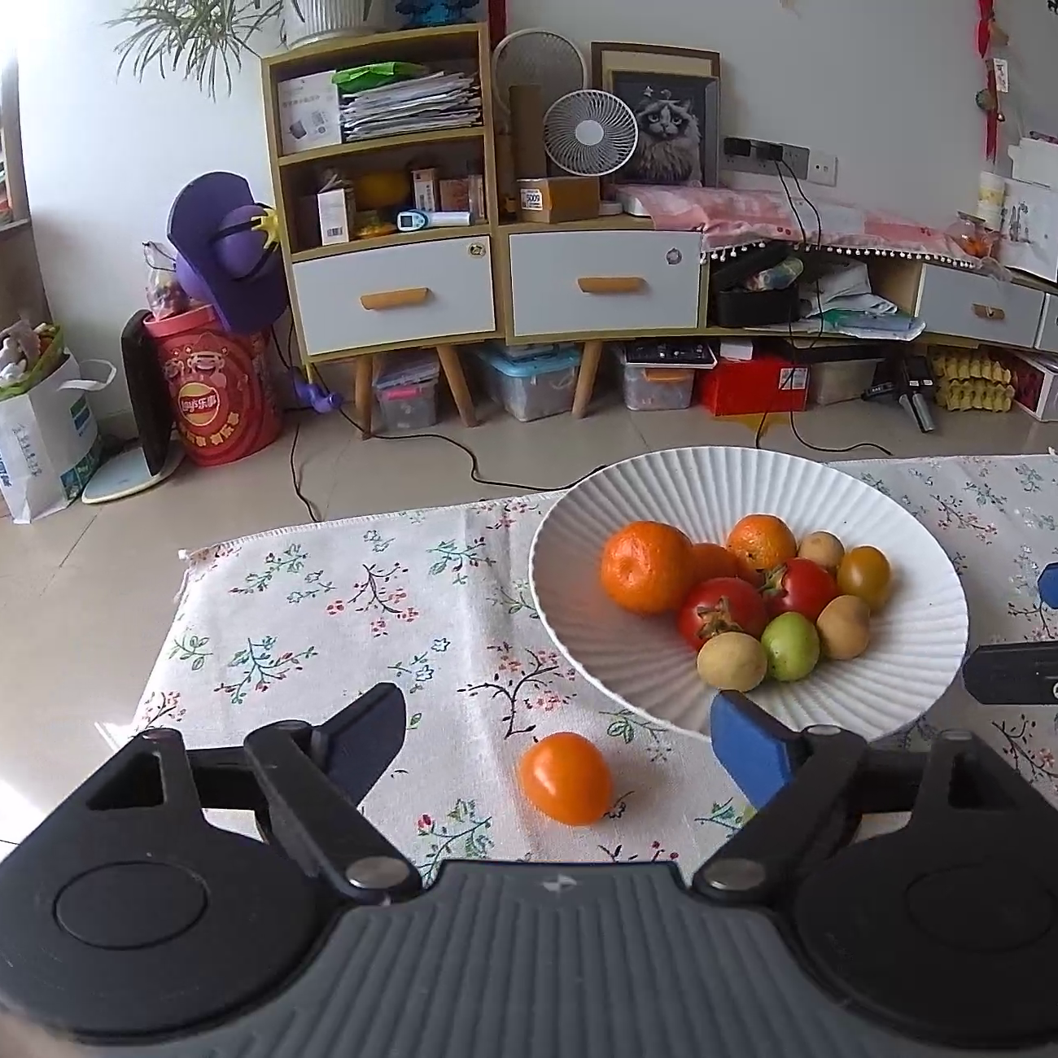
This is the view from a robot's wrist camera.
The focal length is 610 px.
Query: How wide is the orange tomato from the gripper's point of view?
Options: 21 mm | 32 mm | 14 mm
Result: 32 mm
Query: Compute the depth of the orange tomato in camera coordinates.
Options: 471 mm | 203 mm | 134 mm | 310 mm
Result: 203 mm
